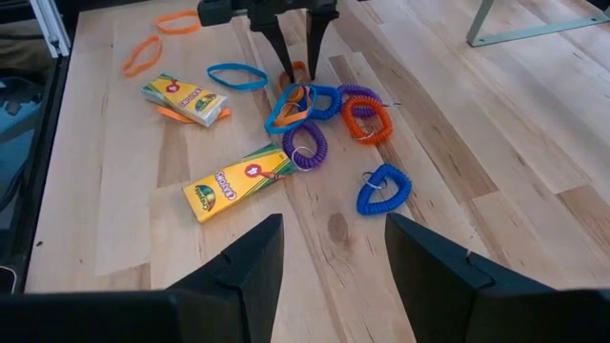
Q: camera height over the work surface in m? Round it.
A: 0.25
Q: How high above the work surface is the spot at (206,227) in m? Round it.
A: 0.00
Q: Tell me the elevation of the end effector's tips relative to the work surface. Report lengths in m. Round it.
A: 0.15
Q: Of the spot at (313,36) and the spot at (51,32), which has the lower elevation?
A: spot at (51,32)
